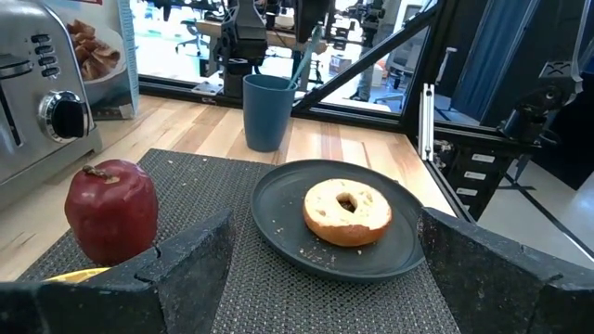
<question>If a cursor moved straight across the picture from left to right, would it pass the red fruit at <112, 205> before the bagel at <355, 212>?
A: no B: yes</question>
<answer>B</answer>
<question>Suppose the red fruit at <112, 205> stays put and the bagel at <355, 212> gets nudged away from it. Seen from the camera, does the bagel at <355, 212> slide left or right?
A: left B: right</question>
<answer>B</answer>
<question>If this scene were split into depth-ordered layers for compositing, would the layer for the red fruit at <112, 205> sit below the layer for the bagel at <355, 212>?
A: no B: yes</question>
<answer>A</answer>
